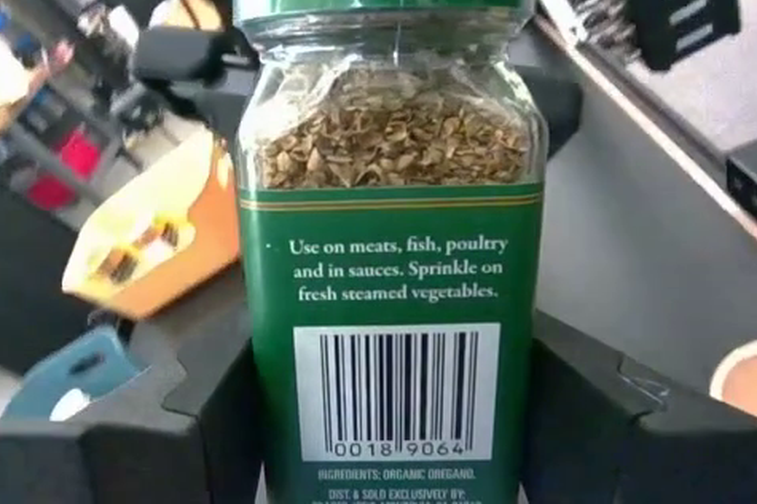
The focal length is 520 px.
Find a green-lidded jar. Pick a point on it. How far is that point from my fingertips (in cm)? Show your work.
Where the fingertips would meet: pixel (382, 312), depth: about 11.0 cm
Green-lidded jar: pixel (391, 152), depth: about 6.9 cm
Ahead = object depth - fingertip depth = 6.9 - 11.0 = -4.1 cm
Right of the fingertips: about -0.3 cm
Down from the fingertips: about -2.8 cm
Straight-line distance = sqrt(ahead^2 + right^2 + down^2) = sqrt((-4.1)^2 + (-0.3)^2 + (-2.8)^2) = 5.0 cm
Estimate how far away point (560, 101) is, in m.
0.197
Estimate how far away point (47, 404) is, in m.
0.611
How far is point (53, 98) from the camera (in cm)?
360.4
